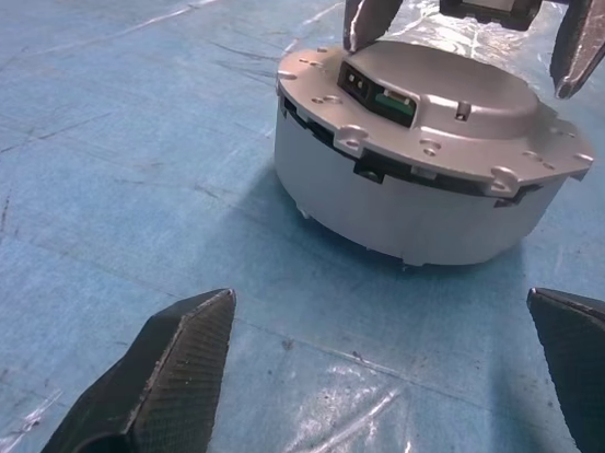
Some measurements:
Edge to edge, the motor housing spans 7.9 cm.
